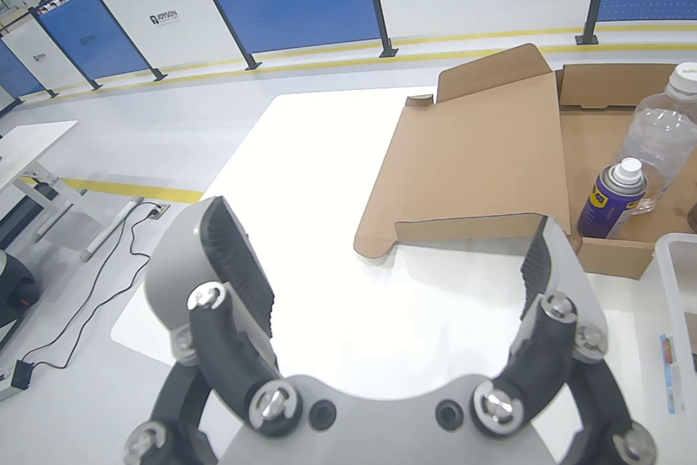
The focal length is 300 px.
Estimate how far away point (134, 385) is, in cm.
112.9
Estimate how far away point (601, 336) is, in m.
0.078
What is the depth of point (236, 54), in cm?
305.2
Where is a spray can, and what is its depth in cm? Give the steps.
Pixel: (620, 184)
Edge pixels: (593, 187), (631, 211)
Span in pixels = √((631 - 593)² + (211 - 187)²) = 45 px
Real span ≈ 4.3 cm
Distance from the camera = focal length · real span / span in pixels = 300 · 4.3 / 45 = 28.7 cm
